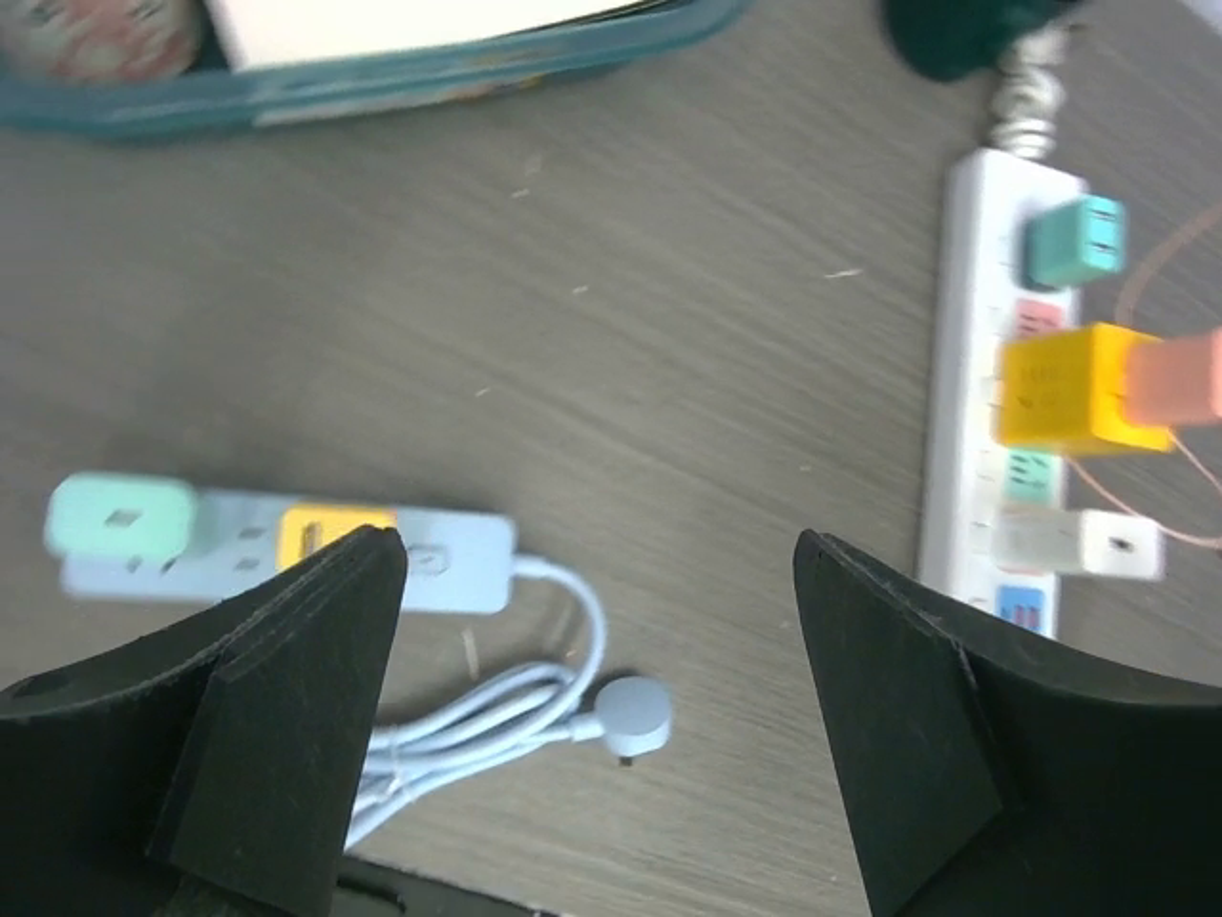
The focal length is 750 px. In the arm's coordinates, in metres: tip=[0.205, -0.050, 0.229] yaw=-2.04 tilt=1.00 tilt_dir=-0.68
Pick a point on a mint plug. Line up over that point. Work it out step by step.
Mint plug: at (119, 520)
Spot straight below the gripper: (463, 540)
Offset right in the picture ~ -0.122 m
Offset up in the picture ~ 0.008 m
Picture right, in the arm's axes = (cos(yaw), sin(yaw)) = (cos(-2.04), sin(-2.04)) = (-0.452, -0.892)
Picture up, in the arm's axes = (-sin(yaw), cos(yaw)) = (0.892, -0.452)
Move = offset right * picture right + offset up * picture up = -0.122 * (-0.452, -0.892) + 0.008 * (0.892, -0.452) = (0.062, 0.105) m
Target = tip + move = (0.205, -0.050) + (0.062, 0.105) = (0.267, 0.055) m
Distance to move = sqrt(0.062**2 + 0.105**2) = 0.122 m
Lined up before moving (within 0.02 m)? 0.122 >= 0.02, so no
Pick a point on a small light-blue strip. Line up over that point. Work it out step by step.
Small light-blue strip: at (449, 558)
Spot straight below the gripper: (463, 540)
Offset right in the picture ~ -0.006 m
Offset up in the picture ~ -0.008 m
Picture right, in the arm's axes = (cos(yaw), sin(yaw)) = (cos(-2.04), sin(-2.04)) = (-0.452, -0.892)
Picture up, in the arm's axes = (-sin(yaw), cos(yaw)) = (0.892, -0.452)
Move = offset right * picture right + offset up * picture up = -0.006 * (-0.452, -0.892) + (-0.008) * (0.892, -0.452) = (-0.004, 0.009) m
Target = tip + move = (0.205, -0.050) + (-0.004, 0.009) = (0.201, -0.041) m
Distance to move = sqrt((-0.004)**2 + 0.009**2) = 0.010 m
Lined up before moving (within 0.02 m)? 0.010 < 0.02, so yes
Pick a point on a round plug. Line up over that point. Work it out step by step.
Round plug: at (632, 713)
Spot straight below the gripper: (463, 540)
Offset right in the picture ~ 0.079 m
Offset up in the picture ~ -0.080 m
Picture right, in the arm's axes = (cos(yaw), sin(yaw)) = (cos(-2.04), sin(-2.04)) = (-0.452, -0.892)
Picture up, in the arm's axes = (-sin(yaw), cos(yaw)) = (0.892, -0.452)
Move = offset right * picture right + offset up * picture up = 0.079 * (-0.452, -0.892) + (-0.080) * (0.892, -0.452) = (-0.107, -0.034) m
Target = tip + move = (0.205, -0.050) + (-0.107, -0.034) = (0.098, -0.084) m
Distance to move = sqrt((-0.107)**2 + (-0.034)**2) = 0.112 m
Lined up before moving (within 0.02 m)? 0.112 >= 0.02, so no
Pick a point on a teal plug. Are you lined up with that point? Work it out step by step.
Teal plug: at (1074, 241)
Spot straight below the gripper: (463, 540)
Offset right in the picture ~ 0.310 m
Offset up in the picture ~ 0.155 m
Picture right, in the arm's axes = (cos(yaw), sin(yaw)) = (cos(-2.04), sin(-2.04)) = (-0.452, -0.892)
Picture up, in the arm's axes = (-sin(yaw), cos(yaw)) = (0.892, -0.452)
Move = offset right * picture right + offset up * picture up = 0.310 * (-0.452, -0.892) + 0.155 * (0.892, -0.452) = (-0.002, -0.347) m
Target = tip + move = (0.205, -0.050) + (-0.002, -0.347) = (0.203, -0.397) m
Distance to move = sqrt((-0.002)**2 + (-0.347)**2) = 0.347 m
Lined up (within 0.02 m)? 0.347 >= 0.02, so no
